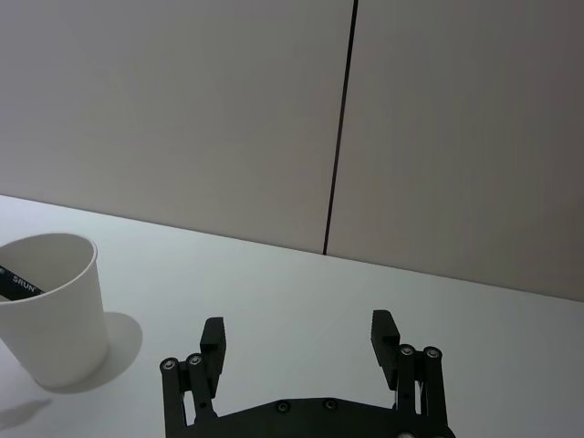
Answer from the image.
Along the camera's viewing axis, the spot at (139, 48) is 0.462 metres out.
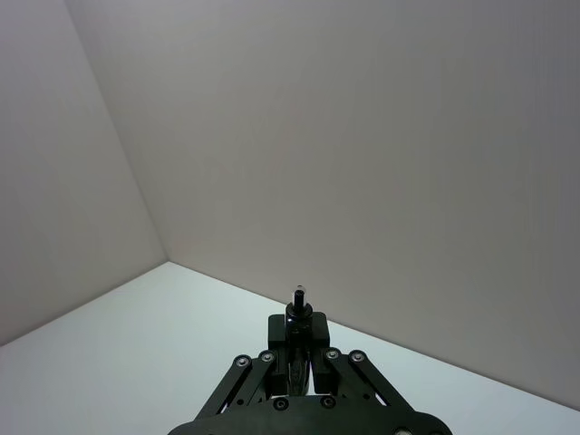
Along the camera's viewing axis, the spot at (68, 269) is 0.741 metres out.
